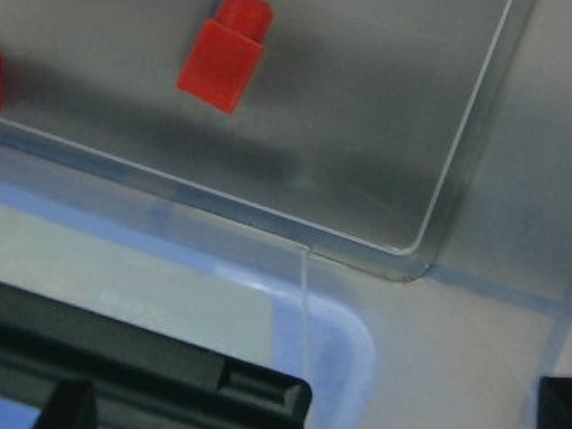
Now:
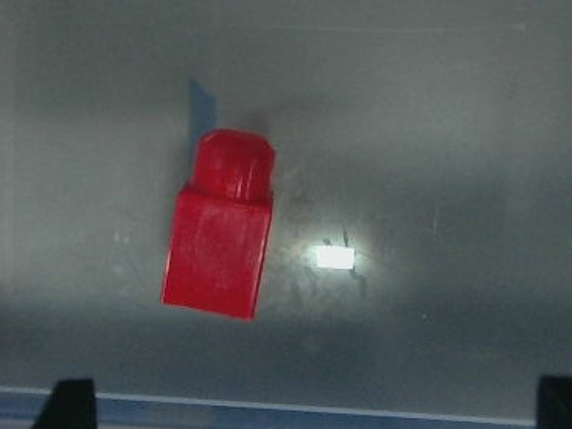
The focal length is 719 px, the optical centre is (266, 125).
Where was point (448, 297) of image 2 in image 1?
[354, 150]
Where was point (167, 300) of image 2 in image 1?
[179, 86]
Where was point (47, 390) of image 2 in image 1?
[66, 141]
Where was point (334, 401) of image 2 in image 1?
[260, 201]
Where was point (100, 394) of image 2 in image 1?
[103, 153]
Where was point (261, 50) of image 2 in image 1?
out of view
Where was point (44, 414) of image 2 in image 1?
on the gripper
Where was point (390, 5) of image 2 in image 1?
out of view
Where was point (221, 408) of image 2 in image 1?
[182, 185]
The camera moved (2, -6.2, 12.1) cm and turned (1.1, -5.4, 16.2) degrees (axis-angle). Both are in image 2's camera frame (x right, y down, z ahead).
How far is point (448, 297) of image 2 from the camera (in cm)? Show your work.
Same point in image 1: (354, 150)
Lens distortion: small
Corrected for the turn = (354, 150) rotated by (-1.1, 5.4, -16.2) degrees = (428, 129)
Disparity in y = 129 - 297 = -168 px
Pixels from centre = 129 - 125 = 4 px
Depth = (focal length * move down - pixels from centre * move ahead) / disparity = (719 * (-6.2) - 4 * 12.1) / (-168) = (-4457.8 - 48.4) / (-168) = -4506.2 / (-168) = 26.8 cm
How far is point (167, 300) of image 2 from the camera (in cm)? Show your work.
Same point in image 1: (179, 86)
Lens distortion: small
Corrected for the turn = (179, 86) rotated by (-1.1, 5.4, -16.2) degrees = (241, 116)
Disparity in y = 116 - 300 = -184 px
Pixels from centre = 116 - 125 = -9 px
Depth = (focal length * move down - pixels from centre * move ahead) / disparity = (719 * (-6.2) - (-9) * 12.1) / (-184) = (-4457.8 - (-108.9)) / (-184) = -4348.9 / (-184) = 23.6 cm
